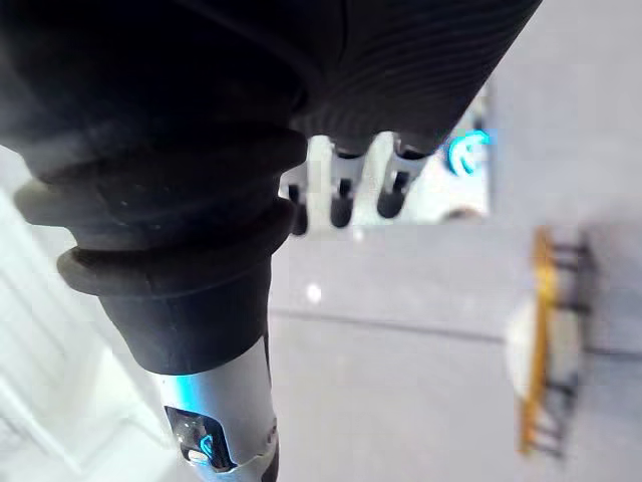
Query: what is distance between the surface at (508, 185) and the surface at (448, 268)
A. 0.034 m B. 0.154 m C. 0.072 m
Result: B.
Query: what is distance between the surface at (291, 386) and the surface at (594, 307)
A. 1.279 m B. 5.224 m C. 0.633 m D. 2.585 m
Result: C.
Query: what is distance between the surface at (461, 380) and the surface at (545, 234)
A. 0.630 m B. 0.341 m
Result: B.
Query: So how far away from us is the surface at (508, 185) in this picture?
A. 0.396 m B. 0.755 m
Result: A.
